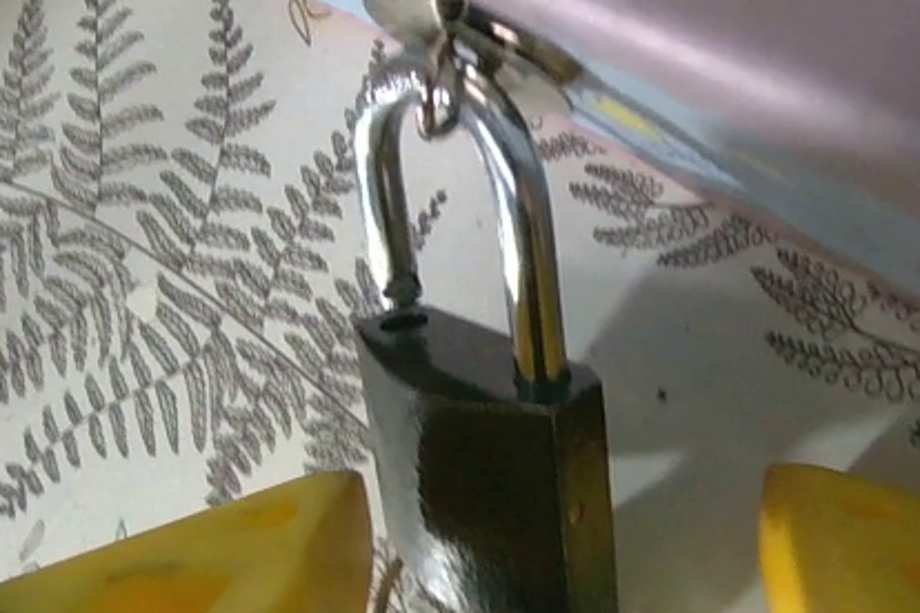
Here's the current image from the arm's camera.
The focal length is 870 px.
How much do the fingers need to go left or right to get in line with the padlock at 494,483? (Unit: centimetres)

left 0.7

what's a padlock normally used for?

locking things shut

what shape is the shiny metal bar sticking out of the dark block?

U-shaped

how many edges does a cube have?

12

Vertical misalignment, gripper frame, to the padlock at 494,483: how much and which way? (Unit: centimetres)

up 1.1

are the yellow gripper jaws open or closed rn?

open

